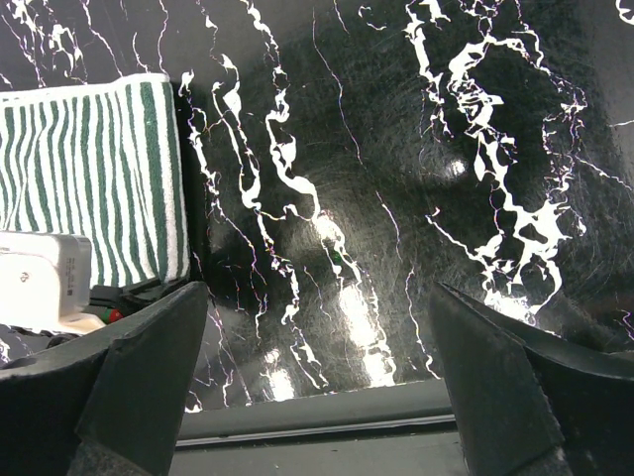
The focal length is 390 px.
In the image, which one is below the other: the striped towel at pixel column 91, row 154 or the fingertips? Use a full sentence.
In the image, the fingertips are below the striped towel at pixel column 91, row 154.

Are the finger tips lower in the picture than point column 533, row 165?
Yes.

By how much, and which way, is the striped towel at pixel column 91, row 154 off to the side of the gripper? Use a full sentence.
In the left-right direction, the striped towel at pixel column 91, row 154 is displaced from the claw by 21.5 centimetres to the left.

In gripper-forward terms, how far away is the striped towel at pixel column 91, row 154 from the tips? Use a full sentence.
The striped towel at pixel column 91, row 154 lies ahead of the gripper tips, along the gripper axis, by 21.9 centimetres.

